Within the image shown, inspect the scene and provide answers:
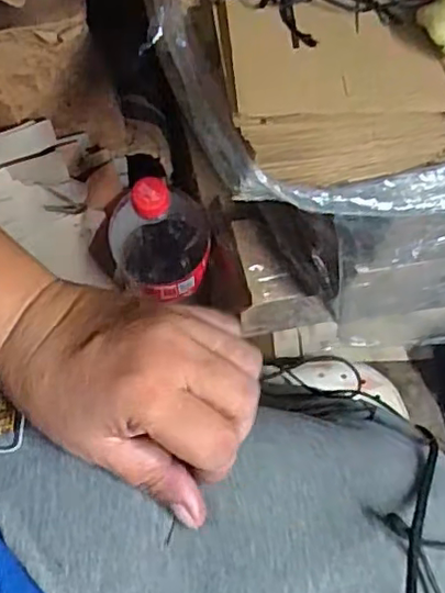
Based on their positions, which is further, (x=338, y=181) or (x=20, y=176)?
(x=20, y=176)

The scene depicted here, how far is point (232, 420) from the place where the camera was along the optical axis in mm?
276

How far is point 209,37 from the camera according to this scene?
1.293ft

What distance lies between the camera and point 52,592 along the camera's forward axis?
282 millimetres

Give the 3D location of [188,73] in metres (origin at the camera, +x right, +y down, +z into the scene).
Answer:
(-0.022, -0.140, 0.407)

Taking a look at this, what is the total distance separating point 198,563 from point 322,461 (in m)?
0.076

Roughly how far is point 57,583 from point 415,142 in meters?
0.298

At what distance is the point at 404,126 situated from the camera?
376 mm

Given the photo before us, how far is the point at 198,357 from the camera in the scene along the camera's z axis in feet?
0.901

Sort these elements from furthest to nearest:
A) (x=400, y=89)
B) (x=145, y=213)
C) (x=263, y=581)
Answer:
(x=145, y=213) → (x=400, y=89) → (x=263, y=581)

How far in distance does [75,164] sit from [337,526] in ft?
1.359

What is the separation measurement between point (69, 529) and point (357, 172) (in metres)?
0.253

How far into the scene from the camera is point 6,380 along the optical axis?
11.04 inches

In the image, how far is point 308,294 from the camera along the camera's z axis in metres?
0.601

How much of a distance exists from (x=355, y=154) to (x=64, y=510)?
0.248 meters

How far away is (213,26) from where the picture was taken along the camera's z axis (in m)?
0.391

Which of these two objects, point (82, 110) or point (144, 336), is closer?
point (144, 336)

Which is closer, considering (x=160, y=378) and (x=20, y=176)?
(x=160, y=378)

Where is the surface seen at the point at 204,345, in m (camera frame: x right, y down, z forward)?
(-0.008, 0.021, 0.280)

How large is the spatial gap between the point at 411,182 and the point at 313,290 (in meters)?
0.196

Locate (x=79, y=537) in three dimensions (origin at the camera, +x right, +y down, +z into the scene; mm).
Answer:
(-62, 105, 285)

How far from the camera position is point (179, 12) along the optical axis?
0.397 meters

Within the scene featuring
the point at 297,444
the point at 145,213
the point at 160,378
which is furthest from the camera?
the point at 145,213
